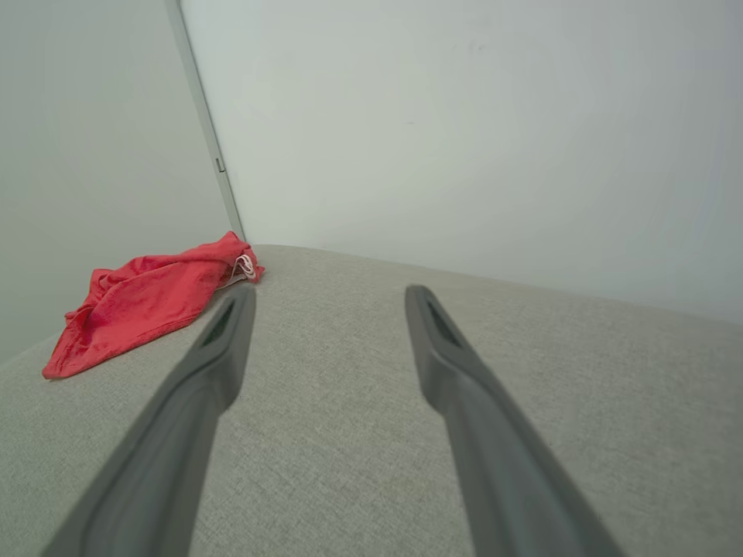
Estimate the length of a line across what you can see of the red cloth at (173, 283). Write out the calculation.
Real span: about 23.3 cm
Endpoints: (63, 332), (251, 249)
Span in pixels = sqrt((251 - 63)^2 + (332 - 249)^2) = 206 px
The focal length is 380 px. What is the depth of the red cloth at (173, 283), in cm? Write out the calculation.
Distance from the camera = focal length * real span / span in pixels = 380 * 23.3 / 206 = 43.0 cm
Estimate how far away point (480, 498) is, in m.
0.062
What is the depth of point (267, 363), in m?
0.334
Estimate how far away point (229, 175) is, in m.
0.971
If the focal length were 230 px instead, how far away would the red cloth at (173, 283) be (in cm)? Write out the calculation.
Distance from the camera = focal length * real span / span in pixels = 230 * 23.3 / 206 = 26.0 cm
